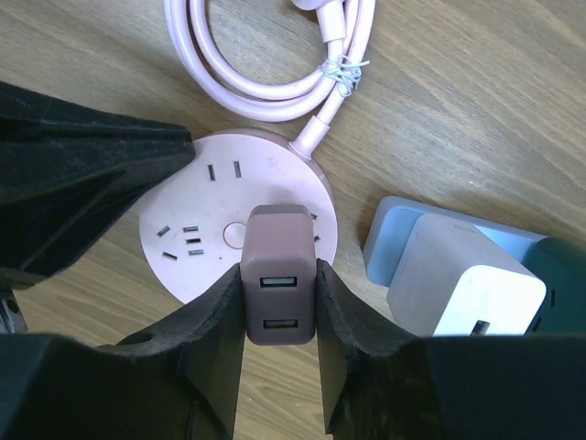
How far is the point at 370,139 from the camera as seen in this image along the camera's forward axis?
7.66 inches

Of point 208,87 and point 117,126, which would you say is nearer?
point 117,126

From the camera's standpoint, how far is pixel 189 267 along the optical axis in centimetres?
19.1

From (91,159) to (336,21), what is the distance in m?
0.11

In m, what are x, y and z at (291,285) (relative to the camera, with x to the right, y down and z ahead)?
(-0.001, 0.022, 0.129)

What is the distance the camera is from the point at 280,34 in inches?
7.07

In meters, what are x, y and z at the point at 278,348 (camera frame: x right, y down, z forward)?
(-0.011, 0.083, 0.238)

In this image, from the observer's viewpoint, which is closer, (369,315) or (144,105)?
(369,315)

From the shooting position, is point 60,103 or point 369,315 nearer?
point 369,315

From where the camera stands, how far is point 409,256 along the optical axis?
17.7 centimetres

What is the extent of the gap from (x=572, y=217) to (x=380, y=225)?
0.383 feet

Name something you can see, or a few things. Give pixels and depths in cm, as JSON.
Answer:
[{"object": "mauve plug", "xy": [279, 240], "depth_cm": 13.2}, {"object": "round pink power strip", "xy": [184, 225], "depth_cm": 18.5}]

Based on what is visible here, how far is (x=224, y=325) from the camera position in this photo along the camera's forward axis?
0.10m

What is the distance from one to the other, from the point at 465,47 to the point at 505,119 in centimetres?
4.4

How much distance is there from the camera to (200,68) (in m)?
0.18

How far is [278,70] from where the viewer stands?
0.606 feet

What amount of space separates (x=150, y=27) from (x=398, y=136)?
13.9cm

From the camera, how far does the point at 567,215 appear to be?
0.672 feet
